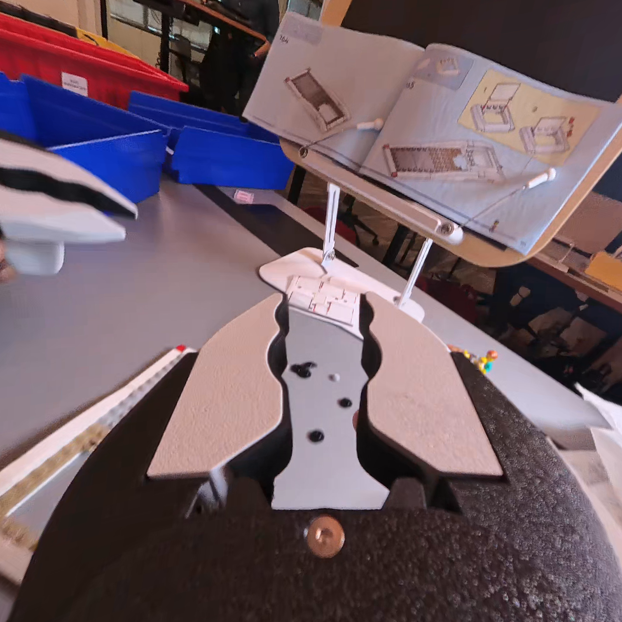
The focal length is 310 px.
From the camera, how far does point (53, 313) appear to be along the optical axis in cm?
27.9

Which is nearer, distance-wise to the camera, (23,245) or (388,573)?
(388,573)

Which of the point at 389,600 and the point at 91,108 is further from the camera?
the point at 91,108

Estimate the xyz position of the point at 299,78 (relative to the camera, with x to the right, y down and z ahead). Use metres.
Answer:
(-0.011, -0.274, 0.375)

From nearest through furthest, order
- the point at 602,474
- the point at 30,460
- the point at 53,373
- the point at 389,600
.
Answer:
the point at 389,600
the point at 30,460
the point at 53,373
the point at 602,474

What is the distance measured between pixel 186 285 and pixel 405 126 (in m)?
0.285

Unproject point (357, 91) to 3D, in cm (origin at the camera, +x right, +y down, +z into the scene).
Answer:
(5.2, -23.3, 33.5)

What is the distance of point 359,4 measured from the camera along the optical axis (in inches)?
13.50

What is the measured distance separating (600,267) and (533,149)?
1.488 meters

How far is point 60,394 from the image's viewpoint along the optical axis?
224 mm

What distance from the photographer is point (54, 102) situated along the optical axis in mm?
490

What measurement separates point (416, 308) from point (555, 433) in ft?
0.761

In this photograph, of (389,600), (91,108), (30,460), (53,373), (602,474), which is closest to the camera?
(389,600)

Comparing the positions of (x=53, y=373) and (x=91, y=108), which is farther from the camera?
(x=91, y=108)

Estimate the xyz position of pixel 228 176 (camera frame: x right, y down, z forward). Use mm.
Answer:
(-164, -277, 660)

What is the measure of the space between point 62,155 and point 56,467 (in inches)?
11.09

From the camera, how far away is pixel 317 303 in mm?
406

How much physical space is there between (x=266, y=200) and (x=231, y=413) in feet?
2.211

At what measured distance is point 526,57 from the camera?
263 millimetres

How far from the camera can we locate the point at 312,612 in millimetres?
41

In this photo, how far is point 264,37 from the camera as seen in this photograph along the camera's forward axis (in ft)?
9.539

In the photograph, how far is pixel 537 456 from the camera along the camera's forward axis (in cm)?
6.2

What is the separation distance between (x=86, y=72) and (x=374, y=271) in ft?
2.253
